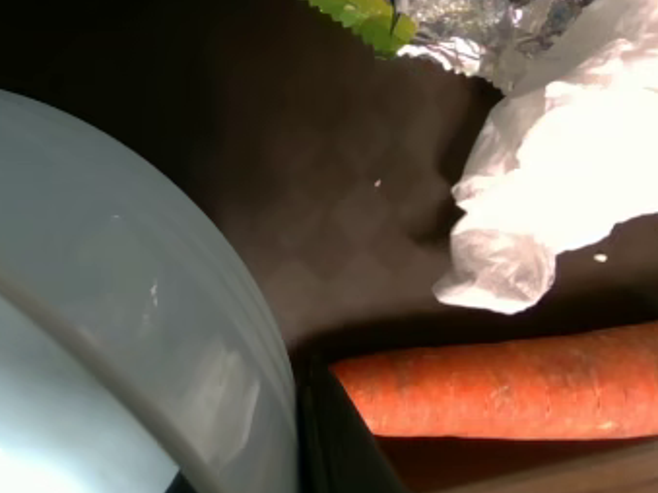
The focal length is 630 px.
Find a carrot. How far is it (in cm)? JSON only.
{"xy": [655, 379], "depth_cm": 15.6}
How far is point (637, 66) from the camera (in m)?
0.131
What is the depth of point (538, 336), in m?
0.173
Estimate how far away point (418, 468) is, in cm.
16.5
